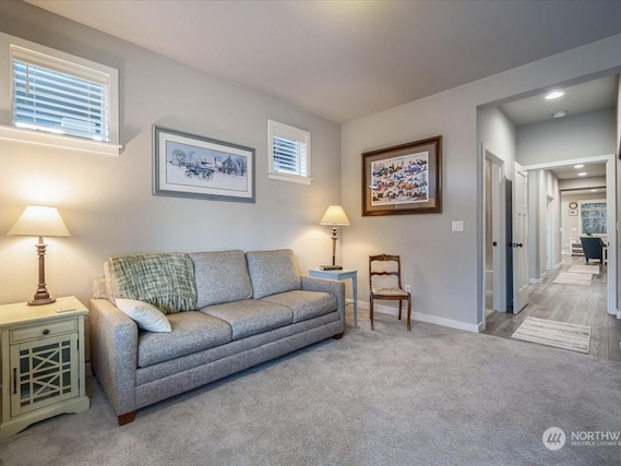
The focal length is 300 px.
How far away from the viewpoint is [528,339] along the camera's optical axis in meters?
3.12

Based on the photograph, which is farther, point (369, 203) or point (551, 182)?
point (551, 182)

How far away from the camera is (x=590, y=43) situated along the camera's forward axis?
2.66 meters

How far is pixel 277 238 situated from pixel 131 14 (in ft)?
7.98

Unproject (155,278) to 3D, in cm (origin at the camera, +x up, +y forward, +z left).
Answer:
(-36, 238, 122)

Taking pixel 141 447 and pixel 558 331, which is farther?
pixel 558 331

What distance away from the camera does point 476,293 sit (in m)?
3.34

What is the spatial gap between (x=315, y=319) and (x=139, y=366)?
1490 millimetres

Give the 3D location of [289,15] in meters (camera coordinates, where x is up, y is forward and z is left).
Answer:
(1.61, 2.25, 0.15)

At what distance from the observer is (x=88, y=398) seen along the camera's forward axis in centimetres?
194

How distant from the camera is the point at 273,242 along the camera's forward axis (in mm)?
3678

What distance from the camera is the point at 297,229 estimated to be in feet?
13.1

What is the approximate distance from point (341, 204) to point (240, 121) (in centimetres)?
198

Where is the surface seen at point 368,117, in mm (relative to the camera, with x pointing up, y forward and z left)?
(1647, 4332, -821)

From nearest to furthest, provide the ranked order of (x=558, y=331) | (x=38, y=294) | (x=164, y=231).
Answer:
(x=38, y=294)
(x=164, y=231)
(x=558, y=331)

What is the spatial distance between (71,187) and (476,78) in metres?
3.93

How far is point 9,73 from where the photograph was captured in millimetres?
2029

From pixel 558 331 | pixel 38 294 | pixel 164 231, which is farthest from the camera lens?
pixel 558 331

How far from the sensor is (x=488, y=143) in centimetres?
375

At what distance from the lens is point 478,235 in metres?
3.38

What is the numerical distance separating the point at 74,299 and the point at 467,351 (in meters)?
3.24

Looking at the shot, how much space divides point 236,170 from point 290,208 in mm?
898

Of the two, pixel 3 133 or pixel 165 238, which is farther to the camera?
pixel 165 238
